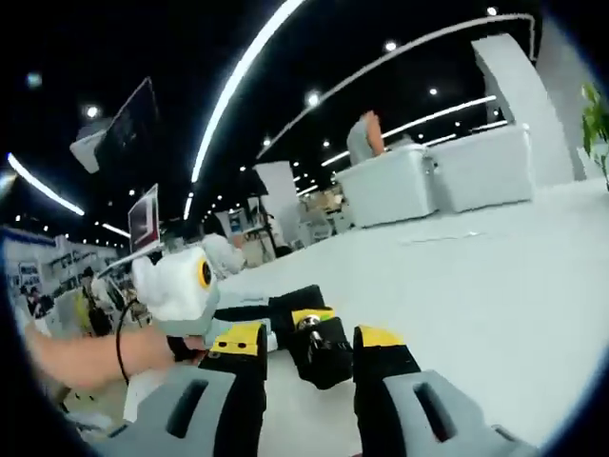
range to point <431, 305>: 176 mm
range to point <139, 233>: 642 mm
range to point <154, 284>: 121 mm
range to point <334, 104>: 3458 mm
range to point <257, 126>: 3414 mm
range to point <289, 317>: 179 mm
